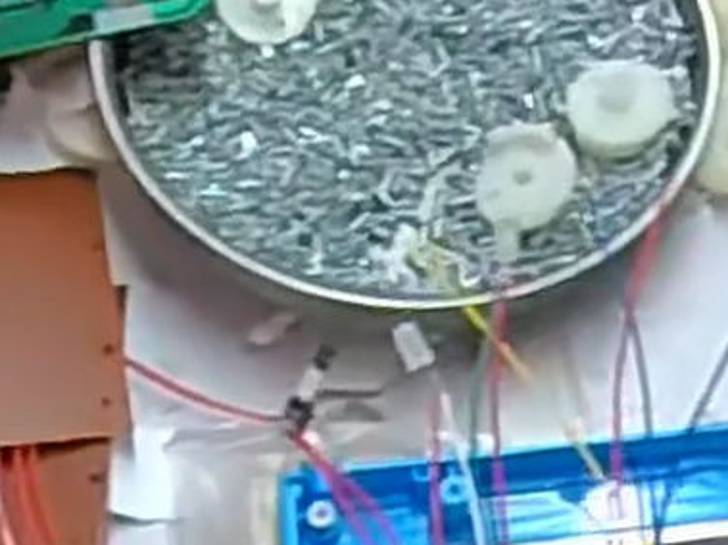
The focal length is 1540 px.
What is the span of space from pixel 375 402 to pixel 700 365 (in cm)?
7.1

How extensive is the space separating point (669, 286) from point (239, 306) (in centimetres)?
9.7

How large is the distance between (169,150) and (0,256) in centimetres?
4.4

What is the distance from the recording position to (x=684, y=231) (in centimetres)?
35.2

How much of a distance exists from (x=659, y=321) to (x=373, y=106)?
0.269ft

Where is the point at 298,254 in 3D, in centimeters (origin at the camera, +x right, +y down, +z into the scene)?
(-1.4, -0.4, 33.7)

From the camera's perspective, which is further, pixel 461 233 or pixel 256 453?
pixel 461 233

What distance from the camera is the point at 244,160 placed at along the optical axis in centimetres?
34.8

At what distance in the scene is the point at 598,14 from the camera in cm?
36.0

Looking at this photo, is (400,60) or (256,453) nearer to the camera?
(256,453)

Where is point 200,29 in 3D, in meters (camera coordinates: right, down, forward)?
(-0.038, -0.057, 0.363)

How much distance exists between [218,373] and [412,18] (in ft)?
0.319

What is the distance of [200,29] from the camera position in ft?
1.190

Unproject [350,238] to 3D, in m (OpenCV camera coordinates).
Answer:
(-0.003, -0.007, 0.341)

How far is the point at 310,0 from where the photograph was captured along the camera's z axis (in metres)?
0.364

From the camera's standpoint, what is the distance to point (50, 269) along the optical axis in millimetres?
349

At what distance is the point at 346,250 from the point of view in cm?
34.0

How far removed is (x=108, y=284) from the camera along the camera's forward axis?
1.148 feet

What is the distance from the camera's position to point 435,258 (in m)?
0.341

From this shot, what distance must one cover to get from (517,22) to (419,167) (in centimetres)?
4.5
